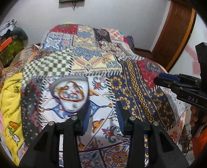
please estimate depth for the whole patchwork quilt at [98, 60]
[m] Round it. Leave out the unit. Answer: 0.27
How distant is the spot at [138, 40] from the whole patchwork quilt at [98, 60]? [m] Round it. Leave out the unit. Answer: 1.84
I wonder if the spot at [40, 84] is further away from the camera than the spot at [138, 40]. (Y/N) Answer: N
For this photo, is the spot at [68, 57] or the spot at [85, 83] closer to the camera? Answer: spot at [85, 83]
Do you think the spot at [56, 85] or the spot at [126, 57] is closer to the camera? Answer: spot at [56, 85]
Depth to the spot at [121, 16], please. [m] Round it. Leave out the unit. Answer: 1.05
